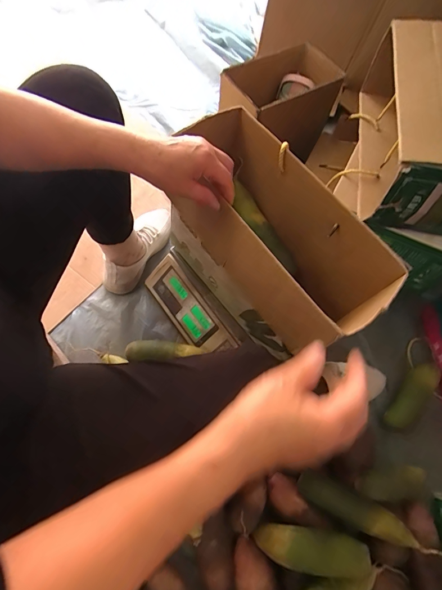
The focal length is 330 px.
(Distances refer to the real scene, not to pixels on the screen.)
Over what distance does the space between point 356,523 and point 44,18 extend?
1874 millimetres

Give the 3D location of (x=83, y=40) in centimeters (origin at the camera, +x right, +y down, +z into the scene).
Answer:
(-54.6, -101.0, 129.2)

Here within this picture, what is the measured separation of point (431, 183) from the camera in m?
0.48

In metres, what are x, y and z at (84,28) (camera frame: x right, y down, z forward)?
(-0.543, -1.061, 1.297)

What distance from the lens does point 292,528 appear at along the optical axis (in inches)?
21.31

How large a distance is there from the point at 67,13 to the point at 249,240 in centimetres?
149.2

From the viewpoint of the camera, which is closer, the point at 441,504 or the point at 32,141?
the point at 32,141

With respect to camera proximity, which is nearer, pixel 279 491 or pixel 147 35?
pixel 279 491

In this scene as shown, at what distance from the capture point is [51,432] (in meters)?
0.32

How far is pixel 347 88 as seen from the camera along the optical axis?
1103 mm

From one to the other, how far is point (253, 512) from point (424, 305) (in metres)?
0.60

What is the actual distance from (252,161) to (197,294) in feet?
0.94

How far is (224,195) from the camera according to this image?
0.42 m

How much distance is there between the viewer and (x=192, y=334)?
28.35 inches

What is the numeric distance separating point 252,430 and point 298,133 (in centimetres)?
91.2

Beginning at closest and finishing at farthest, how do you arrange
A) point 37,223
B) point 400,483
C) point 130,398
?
point 130,398 → point 400,483 → point 37,223

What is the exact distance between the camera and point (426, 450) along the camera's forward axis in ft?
2.47

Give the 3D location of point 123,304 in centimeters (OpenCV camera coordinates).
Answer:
(-22.4, 2.3, 75.0)

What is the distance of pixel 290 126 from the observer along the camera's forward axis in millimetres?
928

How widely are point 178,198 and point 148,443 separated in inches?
13.48

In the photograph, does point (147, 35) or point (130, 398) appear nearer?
point (130, 398)

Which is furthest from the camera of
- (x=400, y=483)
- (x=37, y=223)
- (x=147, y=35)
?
(x=147, y=35)

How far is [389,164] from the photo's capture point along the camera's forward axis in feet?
1.93
